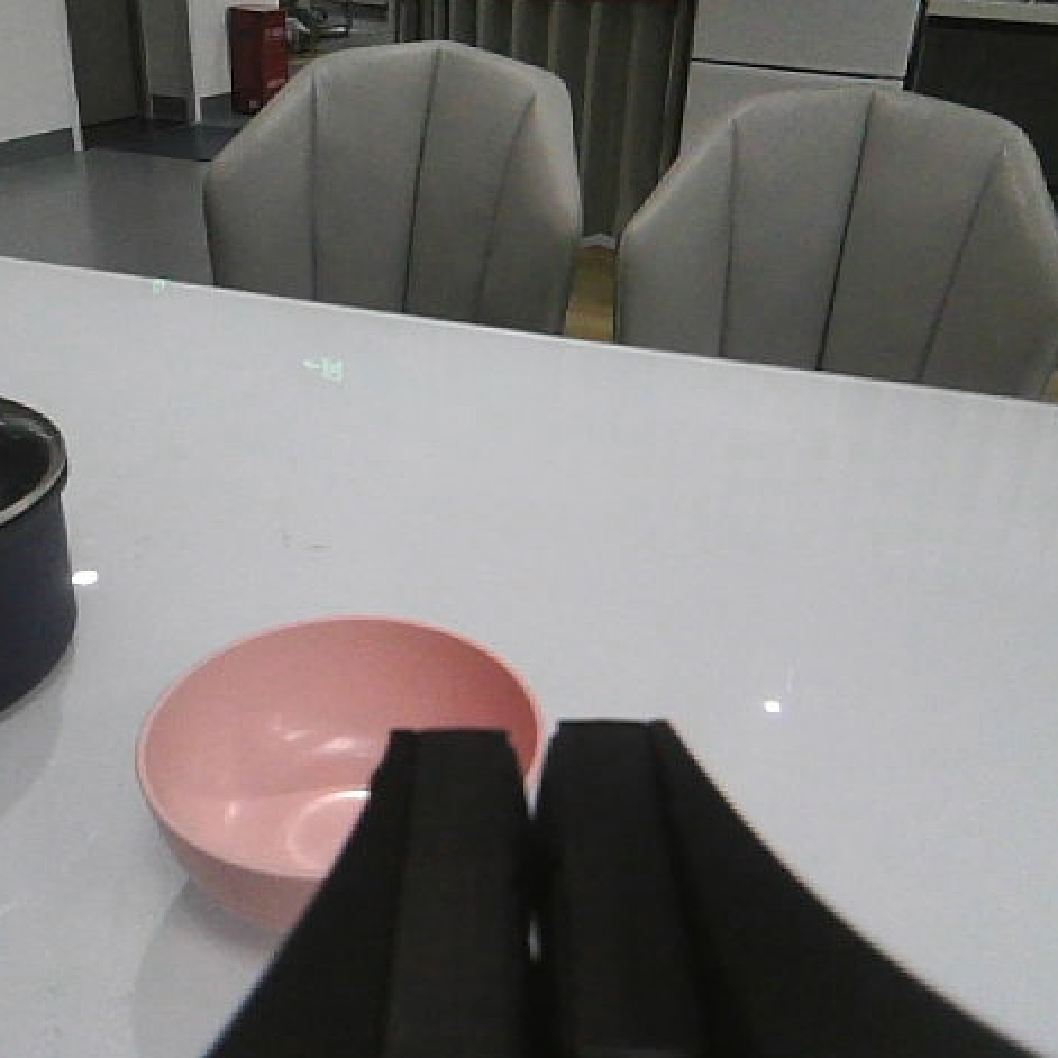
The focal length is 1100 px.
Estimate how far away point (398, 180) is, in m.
1.422
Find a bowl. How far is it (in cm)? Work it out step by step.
Position in the image: (259, 751)
Edge pixels: (167, 841), (487, 649)
Size in pixels = √((487 - 167)² + (841 - 649)²) = 373 px
Real size ≈ 13.4 cm
Distance = focal length × real size / size in pixels = 1100 × 13.4 / 373 = 39.5 cm
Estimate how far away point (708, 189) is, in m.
1.250
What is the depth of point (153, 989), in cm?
35.0
